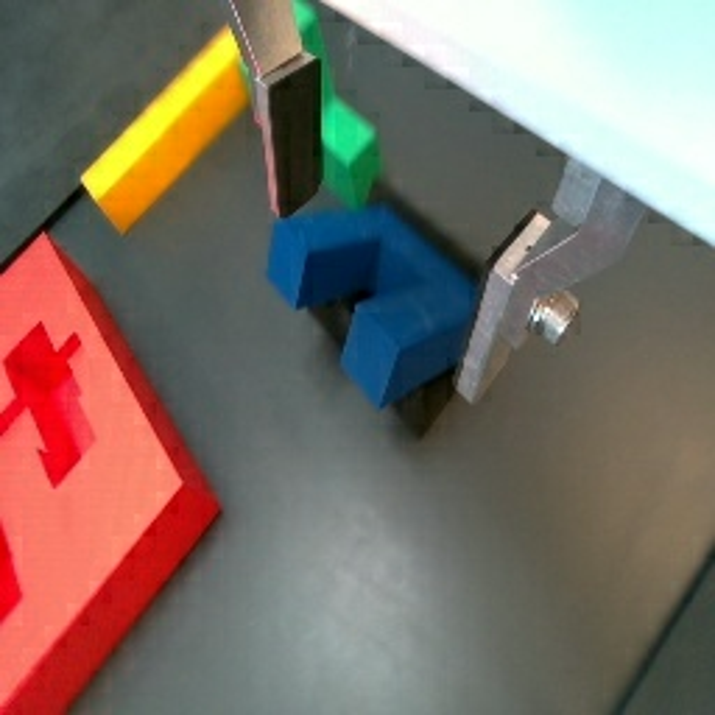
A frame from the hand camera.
(1) In this picture, how far from the camera is the spot at pixel (57, 462) (cm)? Just the number.
Solution: 29.3
(2) Which sits closer to the camera, the spot at pixel (336, 551) or the spot at pixel (506, 152), in this frame?
Solution: spot at pixel (336, 551)
(3) What's the z-distance of the spot at pixel (219, 384) from the camera (cm)? Just the number.
Solution: 33.4
(4) Range to the spot at pixel (57, 381) (cm)? Just the number.
Solution: 35.3
(5) How far away from the viewer does the spot at pixel (370, 182) sit (cm)? Just the number.
Solution: 35.3
(6) How far into the scene is the spot at pixel (303, 372), counting from the camera (cm)? Just the number.
Solution: 32.2
(7) Estimate, in the real 3D scene, the distance from the spot at pixel (219, 384) to the spot at pixel (303, 372). [cm] Just the number.
Solution: 6.7
(8) How long would a straight line from the spot at pixel (336, 551) to the spot at pixel (57, 462) be (cm)? Just the number.
Solution: 19.5
